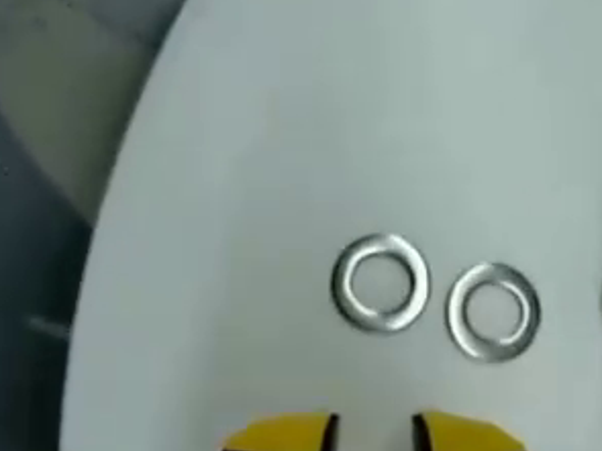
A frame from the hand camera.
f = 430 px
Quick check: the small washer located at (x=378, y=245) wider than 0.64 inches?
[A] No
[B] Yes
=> [B]
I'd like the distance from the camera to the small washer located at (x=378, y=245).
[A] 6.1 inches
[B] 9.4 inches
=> [A]
